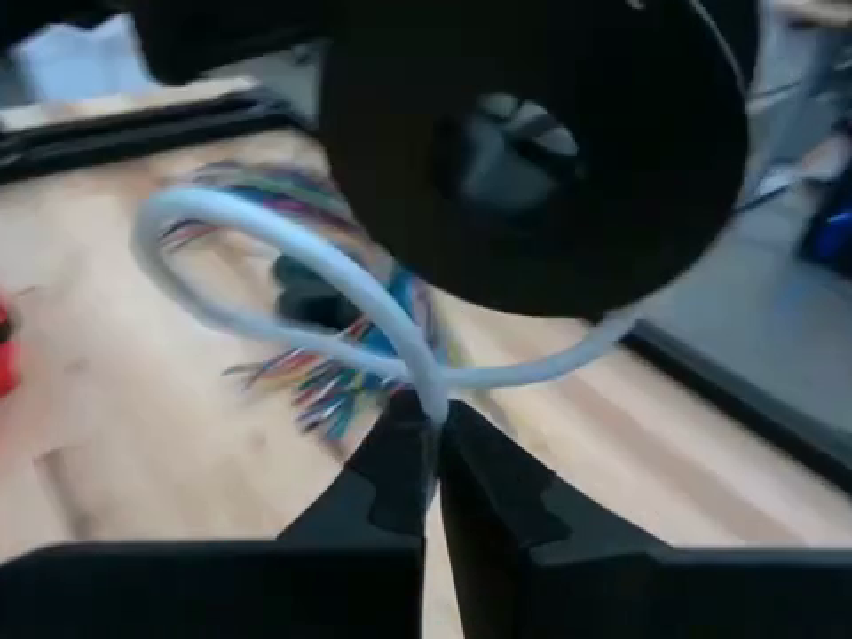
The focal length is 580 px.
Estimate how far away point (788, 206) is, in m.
2.381
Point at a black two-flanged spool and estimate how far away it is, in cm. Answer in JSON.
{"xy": [634, 68], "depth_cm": 8.1}
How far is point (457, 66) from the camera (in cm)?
9.0
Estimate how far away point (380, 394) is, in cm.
35.1
